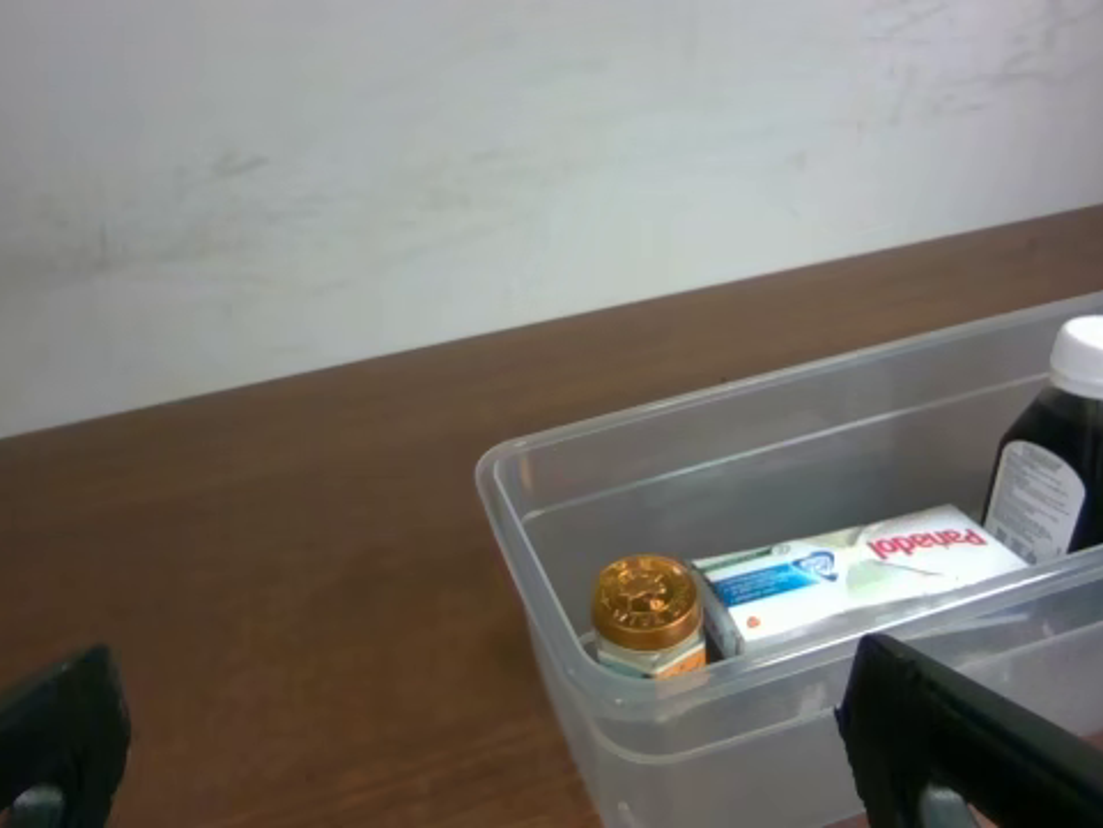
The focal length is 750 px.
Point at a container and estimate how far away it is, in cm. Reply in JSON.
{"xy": [835, 445], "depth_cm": 32.6}
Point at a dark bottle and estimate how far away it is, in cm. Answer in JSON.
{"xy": [1069, 479], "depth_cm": 28.0}
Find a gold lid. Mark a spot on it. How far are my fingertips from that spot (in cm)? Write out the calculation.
Where the fingertips would meet: pixel (487, 680), depth ≈ 9.5 cm
Gold lid: pixel (644, 601), depth ≈ 27.3 cm
Forward = object depth - fingertip depth = 27.3 - 9.5 = 17.8 cm
Right of the fingertips ≈ 5.6 cm
Down from the fingertips ≈ 3.4 cm
Total distance = √(forward² + right² + down²) = √(17.8² + 5.6² + 3.4²) = 19.0 cm
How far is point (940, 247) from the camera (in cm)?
68.0
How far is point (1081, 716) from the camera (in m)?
0.257
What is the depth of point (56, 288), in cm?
55.8
